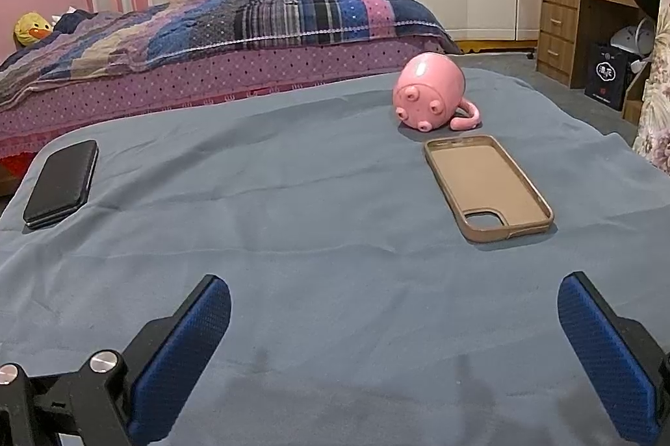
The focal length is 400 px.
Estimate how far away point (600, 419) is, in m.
0.154
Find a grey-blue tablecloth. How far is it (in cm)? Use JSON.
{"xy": [288, 247], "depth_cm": 27.9}
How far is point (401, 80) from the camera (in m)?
0.442
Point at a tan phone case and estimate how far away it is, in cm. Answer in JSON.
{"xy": [487, 187], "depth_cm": 33.9}
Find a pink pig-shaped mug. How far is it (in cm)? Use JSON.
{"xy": [431, 93], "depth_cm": 42.3}
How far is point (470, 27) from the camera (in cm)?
278.7
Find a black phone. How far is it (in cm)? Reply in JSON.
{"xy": [62, 184], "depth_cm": 32.7}
